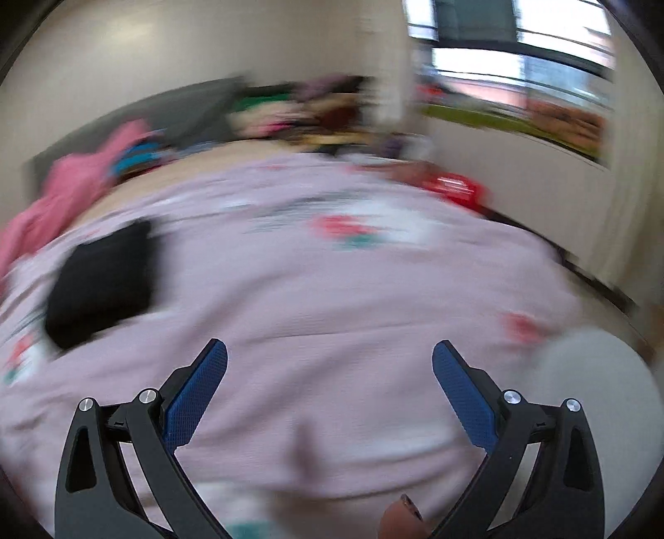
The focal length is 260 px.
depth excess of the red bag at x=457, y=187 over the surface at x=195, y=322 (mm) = 971
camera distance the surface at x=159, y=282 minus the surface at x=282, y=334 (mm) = 73
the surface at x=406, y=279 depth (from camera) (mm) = 241
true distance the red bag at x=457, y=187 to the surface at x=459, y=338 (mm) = 1242
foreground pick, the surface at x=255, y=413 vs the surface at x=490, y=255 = surface at x=255, y=413
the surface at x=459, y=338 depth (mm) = 177
